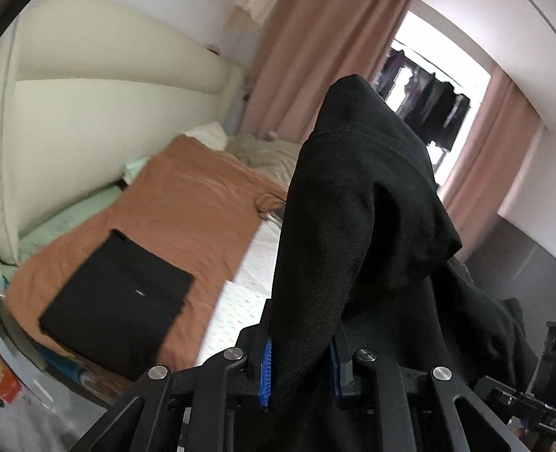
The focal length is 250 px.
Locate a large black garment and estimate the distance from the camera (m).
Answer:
(362,219), 0.096 m

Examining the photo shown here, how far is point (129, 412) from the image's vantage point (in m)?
0.05

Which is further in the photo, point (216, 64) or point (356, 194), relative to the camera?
point (216, 64)

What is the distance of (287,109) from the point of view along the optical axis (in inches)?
66.39

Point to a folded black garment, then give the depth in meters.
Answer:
(118, 296), 0.396 meters

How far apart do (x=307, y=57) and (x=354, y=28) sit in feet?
1.42

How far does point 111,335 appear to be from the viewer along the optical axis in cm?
32.8

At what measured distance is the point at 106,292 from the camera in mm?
383

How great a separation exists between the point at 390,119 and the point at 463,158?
2.07 m

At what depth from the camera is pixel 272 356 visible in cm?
8.3

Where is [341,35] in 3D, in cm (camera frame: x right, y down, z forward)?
(41.0, -135.2, 135.3)

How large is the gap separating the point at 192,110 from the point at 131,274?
41.02 inches

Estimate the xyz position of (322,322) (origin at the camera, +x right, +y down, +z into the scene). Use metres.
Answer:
(0.015, 0.034, 0.083)

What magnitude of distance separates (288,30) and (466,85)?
1881 mm

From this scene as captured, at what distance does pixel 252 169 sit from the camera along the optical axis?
3.726ft

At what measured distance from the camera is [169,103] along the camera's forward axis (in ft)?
3.14

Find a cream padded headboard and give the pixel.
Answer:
[94, 113]

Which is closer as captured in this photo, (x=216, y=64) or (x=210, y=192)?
(x=210, y=192)

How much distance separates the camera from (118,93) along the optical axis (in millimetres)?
609

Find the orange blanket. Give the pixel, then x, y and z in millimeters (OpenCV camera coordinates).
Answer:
[191, 198], at (-306, -97, 849)

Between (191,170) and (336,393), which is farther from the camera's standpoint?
(191,170)
